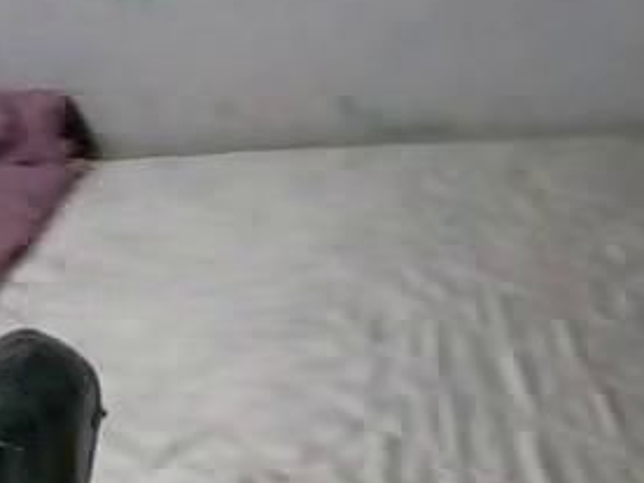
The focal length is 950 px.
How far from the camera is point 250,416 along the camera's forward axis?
33.25 inches

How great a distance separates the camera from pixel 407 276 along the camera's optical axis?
1069 millimetres

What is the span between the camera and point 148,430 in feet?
2.75

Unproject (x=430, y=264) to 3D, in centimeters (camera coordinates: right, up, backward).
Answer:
(12.4, -2.8, -109.0)

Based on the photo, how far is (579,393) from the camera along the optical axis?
2.761 ft

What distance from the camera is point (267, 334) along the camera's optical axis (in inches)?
38.22

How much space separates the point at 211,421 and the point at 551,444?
0.30 m

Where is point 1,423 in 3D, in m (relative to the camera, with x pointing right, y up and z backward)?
(-0.025, -0.014, -0.075)

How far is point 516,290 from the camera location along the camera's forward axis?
101.9 cm

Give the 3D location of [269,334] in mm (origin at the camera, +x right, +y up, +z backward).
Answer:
(-54, -96, -970)

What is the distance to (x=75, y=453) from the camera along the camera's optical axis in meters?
0.09

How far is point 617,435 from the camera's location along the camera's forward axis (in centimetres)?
78.6

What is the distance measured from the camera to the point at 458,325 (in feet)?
3.17

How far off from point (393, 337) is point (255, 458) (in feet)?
0.73
